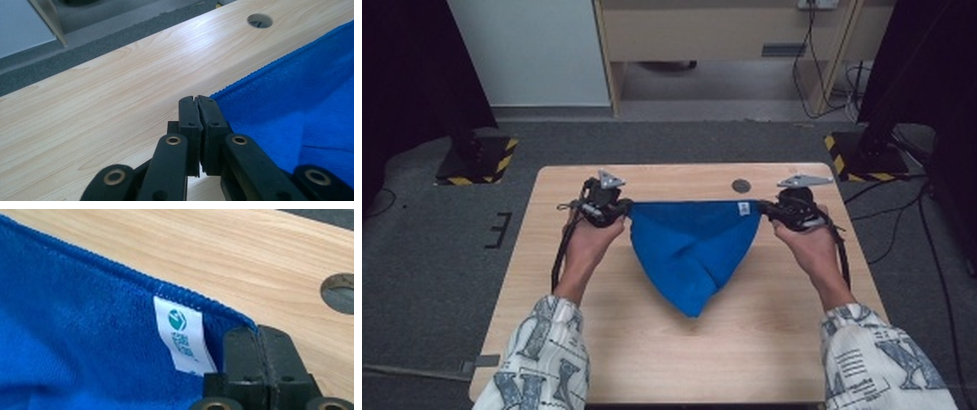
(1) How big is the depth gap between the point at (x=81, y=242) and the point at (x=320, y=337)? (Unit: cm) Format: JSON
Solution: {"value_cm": 13.2}
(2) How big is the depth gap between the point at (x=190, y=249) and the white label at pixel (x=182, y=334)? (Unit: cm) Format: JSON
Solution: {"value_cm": 19.5}
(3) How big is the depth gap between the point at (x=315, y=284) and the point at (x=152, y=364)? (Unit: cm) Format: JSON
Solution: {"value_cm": 10.2}
